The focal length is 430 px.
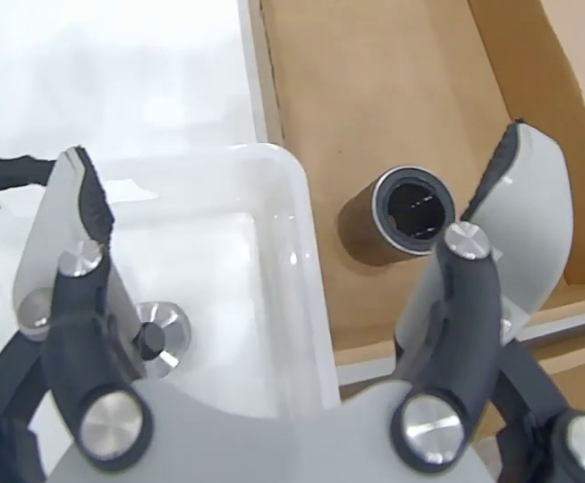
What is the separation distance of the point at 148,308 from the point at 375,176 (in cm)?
17.5

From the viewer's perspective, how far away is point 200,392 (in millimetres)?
283

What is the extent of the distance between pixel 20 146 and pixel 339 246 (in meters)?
0.229

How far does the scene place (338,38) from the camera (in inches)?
12.75

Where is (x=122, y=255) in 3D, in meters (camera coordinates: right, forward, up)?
(-0.112, 0.285, -0.009)

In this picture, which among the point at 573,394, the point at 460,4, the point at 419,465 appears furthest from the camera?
the point at 460,4

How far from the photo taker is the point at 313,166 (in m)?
0.307

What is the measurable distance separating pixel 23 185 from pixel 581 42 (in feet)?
1.283

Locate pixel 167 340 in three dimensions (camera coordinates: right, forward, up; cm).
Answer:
(-6.5, 23.4, -4.9)

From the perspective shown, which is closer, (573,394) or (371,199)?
(371,199)

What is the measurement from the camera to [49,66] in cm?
29.2

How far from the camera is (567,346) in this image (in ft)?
0.865

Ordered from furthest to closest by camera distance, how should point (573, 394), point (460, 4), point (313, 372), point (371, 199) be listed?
point (460, 4)
point (573, 394)
point (371, 199)
point (313, 372)

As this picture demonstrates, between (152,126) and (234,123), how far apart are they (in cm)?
5.9

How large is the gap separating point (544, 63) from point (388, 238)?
0.197 meters

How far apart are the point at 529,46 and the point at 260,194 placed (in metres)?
0.239

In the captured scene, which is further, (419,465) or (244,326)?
(244,326)

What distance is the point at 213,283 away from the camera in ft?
0.955

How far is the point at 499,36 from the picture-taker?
1.065 ft

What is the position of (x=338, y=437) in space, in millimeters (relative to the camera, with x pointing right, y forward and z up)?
(6, 65, -26)

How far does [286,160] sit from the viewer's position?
8.16 inches

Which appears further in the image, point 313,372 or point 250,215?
point 250,215

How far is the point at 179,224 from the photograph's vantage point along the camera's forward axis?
0.959 ft
